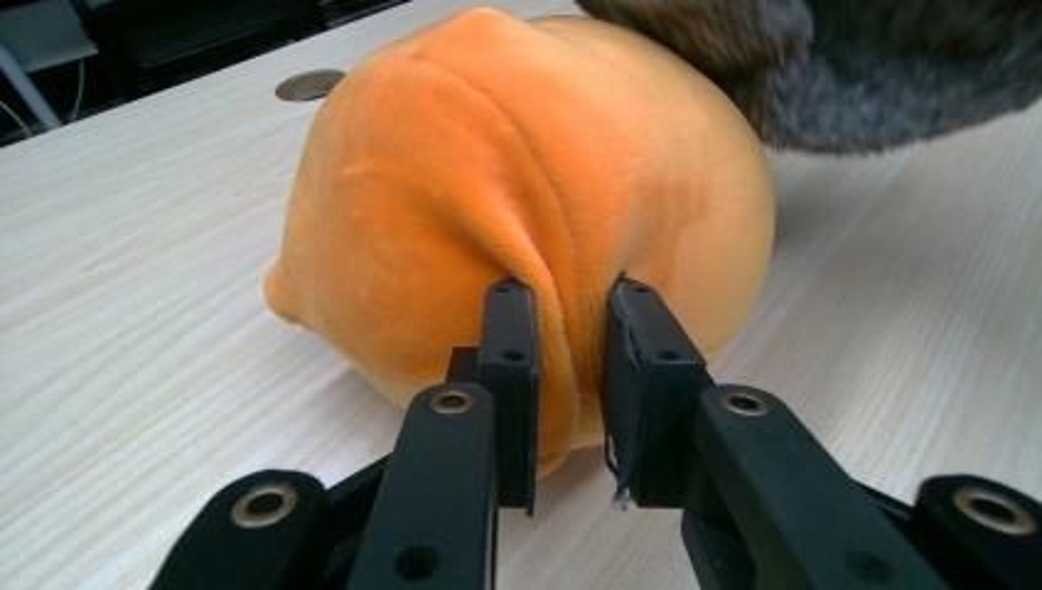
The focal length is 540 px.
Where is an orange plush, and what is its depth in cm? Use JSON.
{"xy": [529, 153], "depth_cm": 11.5}
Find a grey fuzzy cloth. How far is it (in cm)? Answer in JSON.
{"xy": [851, 77], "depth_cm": 16.0}
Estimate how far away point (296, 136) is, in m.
0.31
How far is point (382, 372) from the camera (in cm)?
12.3
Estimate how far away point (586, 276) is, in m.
0.10
